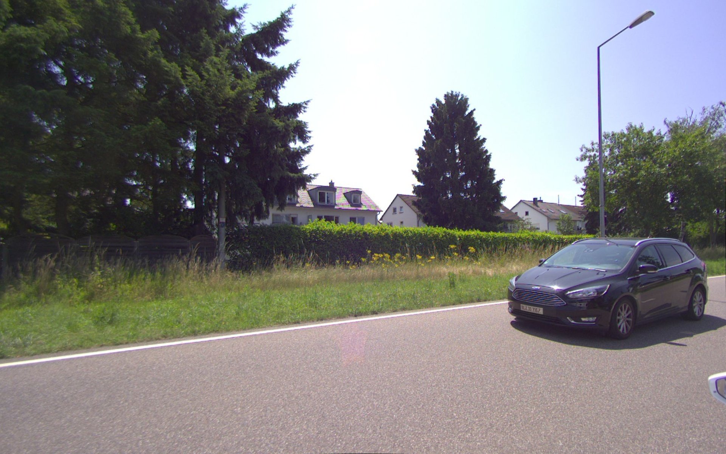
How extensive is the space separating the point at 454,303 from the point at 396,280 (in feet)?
11.0

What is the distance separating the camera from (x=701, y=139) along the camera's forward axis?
106 ft

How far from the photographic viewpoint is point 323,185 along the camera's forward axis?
48975 millimetres

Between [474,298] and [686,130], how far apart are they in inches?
1339

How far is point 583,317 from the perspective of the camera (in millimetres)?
6576

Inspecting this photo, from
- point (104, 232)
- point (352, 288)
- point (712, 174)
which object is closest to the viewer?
point (352, 288)

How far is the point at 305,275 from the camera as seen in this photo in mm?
11033

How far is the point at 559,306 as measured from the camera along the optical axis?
6372 mm

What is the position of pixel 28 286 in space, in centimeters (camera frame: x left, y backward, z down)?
(707, -780, 114)

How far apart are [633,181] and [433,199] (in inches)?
602

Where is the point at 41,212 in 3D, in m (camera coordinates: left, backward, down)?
(14.78, -16.99, -0.76)

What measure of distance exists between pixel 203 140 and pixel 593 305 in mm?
12975

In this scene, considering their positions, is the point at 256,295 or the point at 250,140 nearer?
the point at 256,295

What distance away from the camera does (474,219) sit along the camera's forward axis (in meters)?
31.9

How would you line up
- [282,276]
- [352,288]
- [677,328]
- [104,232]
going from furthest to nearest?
[104,232], [282,276], [352,288], [677,328]

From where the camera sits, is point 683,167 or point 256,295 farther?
point 683,167

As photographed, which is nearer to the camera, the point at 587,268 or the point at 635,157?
the point at 587,268

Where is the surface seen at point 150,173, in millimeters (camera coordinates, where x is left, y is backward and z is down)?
(7885, -13619, -1986)

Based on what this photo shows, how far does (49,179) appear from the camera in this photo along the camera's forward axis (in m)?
10.7

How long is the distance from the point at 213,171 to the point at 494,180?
2746cm

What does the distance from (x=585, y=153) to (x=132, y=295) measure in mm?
34838

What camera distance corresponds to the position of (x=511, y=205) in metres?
78.4

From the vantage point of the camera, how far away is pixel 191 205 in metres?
15.7
